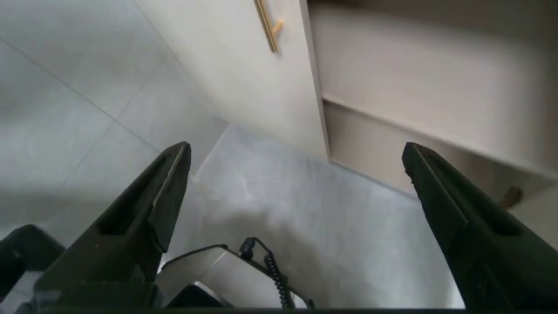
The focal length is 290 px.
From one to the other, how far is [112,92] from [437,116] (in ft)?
2.336

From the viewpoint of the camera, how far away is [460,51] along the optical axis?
53.2cm

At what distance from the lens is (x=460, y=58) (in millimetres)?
526

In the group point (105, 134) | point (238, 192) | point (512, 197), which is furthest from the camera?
point (238, 192)

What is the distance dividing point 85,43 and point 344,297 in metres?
0.864

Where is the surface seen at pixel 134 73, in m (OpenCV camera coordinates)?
(-0.358, -0.205, 0.712)

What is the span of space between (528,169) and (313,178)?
0.573 meters

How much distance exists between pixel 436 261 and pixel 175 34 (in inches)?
33.40

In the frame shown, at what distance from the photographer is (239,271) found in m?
0.646

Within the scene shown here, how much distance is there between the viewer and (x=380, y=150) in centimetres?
78.3

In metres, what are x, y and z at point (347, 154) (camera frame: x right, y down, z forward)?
(0.195, -0.002, 0.804)

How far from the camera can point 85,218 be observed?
0.767 metres

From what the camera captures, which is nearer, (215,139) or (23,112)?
(23,112)

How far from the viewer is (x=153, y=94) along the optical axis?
30.88 inches

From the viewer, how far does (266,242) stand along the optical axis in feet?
2.871

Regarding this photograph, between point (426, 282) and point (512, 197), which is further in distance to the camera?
point (426, 282)

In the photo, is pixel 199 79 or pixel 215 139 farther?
pixel 215 139

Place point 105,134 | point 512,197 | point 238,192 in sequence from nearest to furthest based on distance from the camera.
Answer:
point 512,197 → point 105,134 → point 238,192

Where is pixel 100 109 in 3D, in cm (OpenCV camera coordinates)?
(-43.2, -11.3, 69.3)

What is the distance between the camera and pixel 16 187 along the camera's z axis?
0.616m

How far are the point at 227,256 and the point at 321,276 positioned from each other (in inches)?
11.57

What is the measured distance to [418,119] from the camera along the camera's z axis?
49.0 cm

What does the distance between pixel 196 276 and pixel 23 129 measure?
0.477 m
